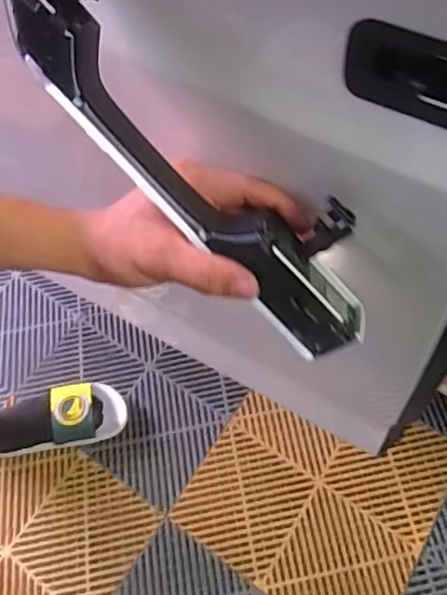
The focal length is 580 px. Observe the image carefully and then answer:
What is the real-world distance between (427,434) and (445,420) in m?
0.04

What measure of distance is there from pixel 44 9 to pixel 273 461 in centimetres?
98.1

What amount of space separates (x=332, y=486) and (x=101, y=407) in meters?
0.45

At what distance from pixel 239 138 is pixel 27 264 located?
159 millimetres

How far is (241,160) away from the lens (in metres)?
0.35

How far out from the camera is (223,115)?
33.5cm

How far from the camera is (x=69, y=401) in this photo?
113.4cm

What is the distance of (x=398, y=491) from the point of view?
3.603ft

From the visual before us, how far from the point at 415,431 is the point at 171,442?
462 millimetres

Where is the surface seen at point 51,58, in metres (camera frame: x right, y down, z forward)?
(-0.090, -0.125, 0.292)

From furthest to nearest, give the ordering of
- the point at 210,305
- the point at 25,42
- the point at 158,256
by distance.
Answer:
the point at 210,305
the point at 158,256
the point at 25,42

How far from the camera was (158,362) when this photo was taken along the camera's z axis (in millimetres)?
1233

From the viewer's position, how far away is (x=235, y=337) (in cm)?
83.1

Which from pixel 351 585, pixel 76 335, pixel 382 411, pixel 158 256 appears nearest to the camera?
pixel 158 256

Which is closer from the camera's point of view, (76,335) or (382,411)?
(382,411)

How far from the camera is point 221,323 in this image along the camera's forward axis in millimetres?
830

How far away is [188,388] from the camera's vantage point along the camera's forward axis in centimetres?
120.9

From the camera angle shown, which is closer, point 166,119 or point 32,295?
point 166,119

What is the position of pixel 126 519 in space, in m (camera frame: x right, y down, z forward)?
(-0.171, 0.387, 1.113)

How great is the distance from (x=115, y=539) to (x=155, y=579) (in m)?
0.10

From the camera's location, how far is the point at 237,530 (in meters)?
1.10

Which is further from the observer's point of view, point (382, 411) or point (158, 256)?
point (382, 411)

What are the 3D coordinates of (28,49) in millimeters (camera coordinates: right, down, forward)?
(-103, -131, 296)
